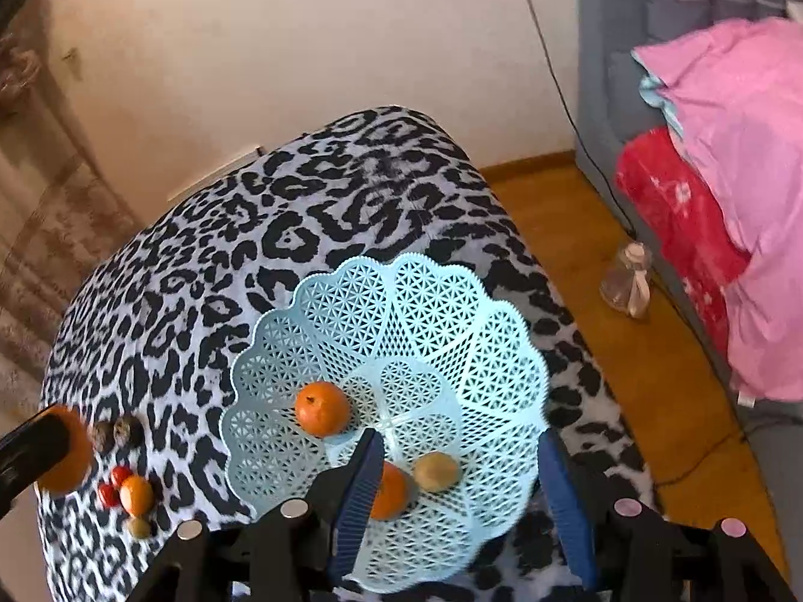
What width must the gripper clear to close on the small tan fruit?
[1] 1.9 centimeters
[2] 3.0 centimeters
2
Depth-wise, which is further back, the black-and-white leopard-print cloth or the pale blue lattice basket?
[1] the pale blue lattice basket
[2] the black-and-white leopard-print cloth
2
What's the distance between the pale blue lattice basket seen at (438, 312) and the black-and-white leopard-print cloth seen at (318, 204)?
[1] 10.0 centimeters
[2] 21.5 centimeters
[3] 46.2 centimeters
[4] 99.6 centimeters
2
